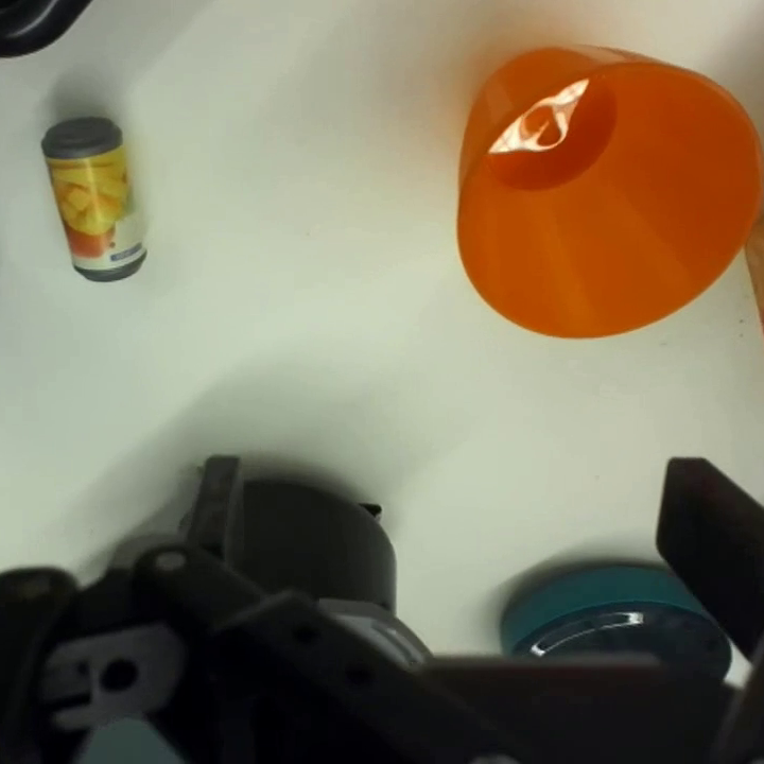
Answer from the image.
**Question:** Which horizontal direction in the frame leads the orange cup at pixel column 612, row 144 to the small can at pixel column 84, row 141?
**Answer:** left

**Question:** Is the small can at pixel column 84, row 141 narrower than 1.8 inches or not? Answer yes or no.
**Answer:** yes

